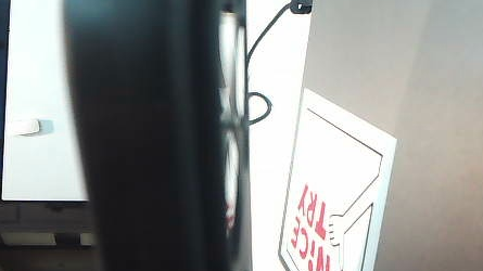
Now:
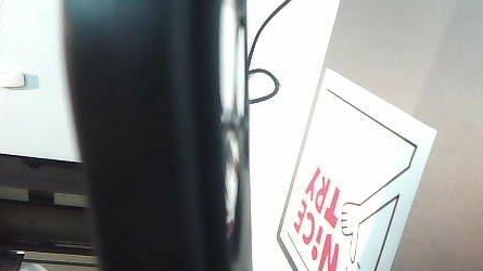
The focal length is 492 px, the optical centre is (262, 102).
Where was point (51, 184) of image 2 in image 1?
[76, 226]
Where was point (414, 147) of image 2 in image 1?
[380, 156]
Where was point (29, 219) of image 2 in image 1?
[58, 262]
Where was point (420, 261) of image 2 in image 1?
[395, 263]
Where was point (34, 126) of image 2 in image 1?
[53, 169]
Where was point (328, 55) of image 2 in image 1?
[305, 76]
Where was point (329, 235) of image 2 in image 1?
[320, 248]
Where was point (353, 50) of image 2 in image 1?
[324, 69]
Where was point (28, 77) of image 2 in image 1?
[43, 122]
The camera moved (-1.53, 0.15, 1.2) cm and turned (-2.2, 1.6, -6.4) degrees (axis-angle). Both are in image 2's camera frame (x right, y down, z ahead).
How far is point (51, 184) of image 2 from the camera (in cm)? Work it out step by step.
Match in image 1: (76, 226)
Lens distortion: small
Corrected for the turn = (76, 226) rotated by (2.2, -1.6, 6.4) degrees = (50, 185)
Parallax in x = 50 - 51 = -1 px, too small to triangulate
Estimated depth ≈ 272.6 cm
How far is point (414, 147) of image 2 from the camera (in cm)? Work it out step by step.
Match in image 1: (380, 156)
Lens distortion: small
Corrected for the turn = (380, 156) rotated by (2.2, -1.6, 6.4) degrees = (360, 149)
Parallax in x = 360 - 414 = -54 px
Pixels from centre = 360 - 262 = 98 px
Depth = (focal length * move right - pixels from centre * move ahead) / parallax = (492 * (-1.53) - 98 * 1.2) / (-54) = (-752.76 - 117.6) / (-54) = -870.36 / (-54) = 16.1 cm
